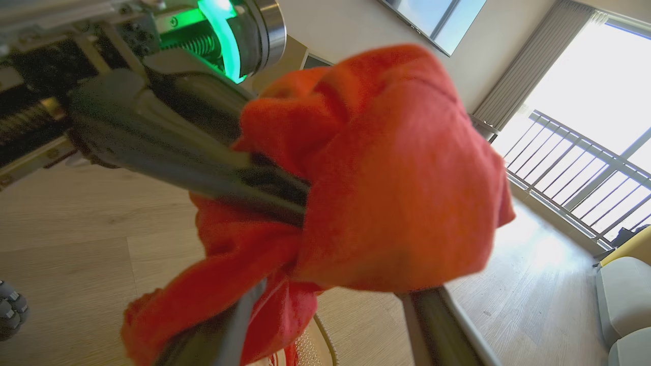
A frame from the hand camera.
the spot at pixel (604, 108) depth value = 94.6in
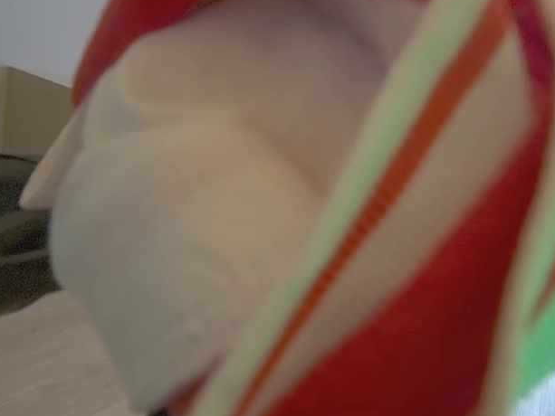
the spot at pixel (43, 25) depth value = 52.8in
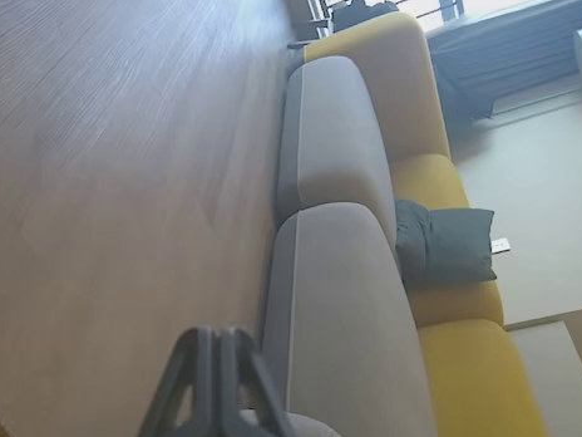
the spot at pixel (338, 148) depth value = 82.5in
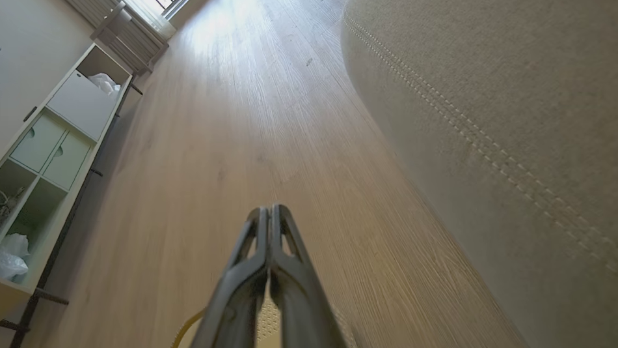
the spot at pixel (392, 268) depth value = 21.8in
